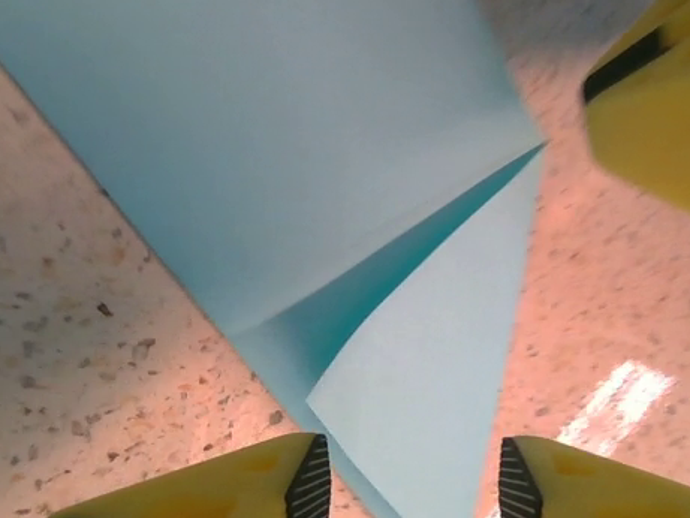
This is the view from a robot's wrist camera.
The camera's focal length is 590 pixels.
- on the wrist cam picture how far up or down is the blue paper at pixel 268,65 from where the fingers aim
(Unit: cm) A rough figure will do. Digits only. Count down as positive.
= -5
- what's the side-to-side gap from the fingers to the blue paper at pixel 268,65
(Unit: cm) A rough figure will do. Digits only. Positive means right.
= -4
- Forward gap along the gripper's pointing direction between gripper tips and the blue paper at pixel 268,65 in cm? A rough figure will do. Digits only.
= 8
